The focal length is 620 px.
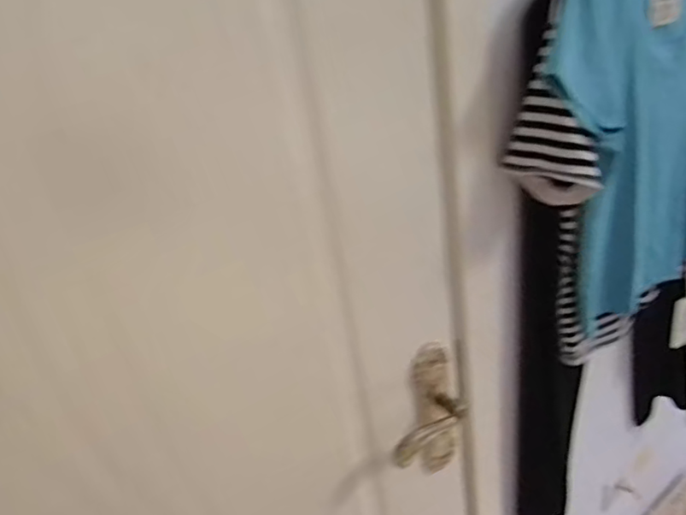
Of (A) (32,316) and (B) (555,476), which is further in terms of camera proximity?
(B) (555,476)

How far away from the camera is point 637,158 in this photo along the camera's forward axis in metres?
0.79

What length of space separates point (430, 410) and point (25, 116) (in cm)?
57.4

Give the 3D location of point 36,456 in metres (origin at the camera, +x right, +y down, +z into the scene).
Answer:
(-0.241, 0.159, 0.539)

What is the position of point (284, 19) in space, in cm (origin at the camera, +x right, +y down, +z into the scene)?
(-4.7, -20.2, 53.5)

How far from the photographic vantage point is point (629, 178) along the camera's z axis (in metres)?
0.80

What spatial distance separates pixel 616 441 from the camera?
4.277 ft

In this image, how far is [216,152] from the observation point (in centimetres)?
54.6

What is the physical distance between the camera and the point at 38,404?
52.5 cm

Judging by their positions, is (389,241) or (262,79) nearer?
(262,79)

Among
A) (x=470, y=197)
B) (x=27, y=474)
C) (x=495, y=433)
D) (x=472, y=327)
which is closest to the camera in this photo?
(x=27, y=474)

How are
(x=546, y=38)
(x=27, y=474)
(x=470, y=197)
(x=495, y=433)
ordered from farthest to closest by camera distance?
1. (x=495, y=433)
2. (x=470, y=197)
3. (x=546, y=38)
4. (x=27, y=474)

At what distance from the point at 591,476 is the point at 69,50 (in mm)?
1299

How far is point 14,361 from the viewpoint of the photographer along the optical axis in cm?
50.7

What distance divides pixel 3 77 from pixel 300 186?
242 millimetres

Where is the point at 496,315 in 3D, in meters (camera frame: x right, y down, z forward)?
(0.219, 0.081, 0.856)

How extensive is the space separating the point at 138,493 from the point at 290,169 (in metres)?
0.34

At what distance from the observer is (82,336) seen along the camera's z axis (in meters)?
0.53

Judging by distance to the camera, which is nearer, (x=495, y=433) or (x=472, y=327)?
(x=472, y=327)

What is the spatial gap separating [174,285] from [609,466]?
1.15m

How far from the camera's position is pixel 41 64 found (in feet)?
1.51

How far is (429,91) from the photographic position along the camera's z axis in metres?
0.65

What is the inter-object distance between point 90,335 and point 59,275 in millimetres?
57
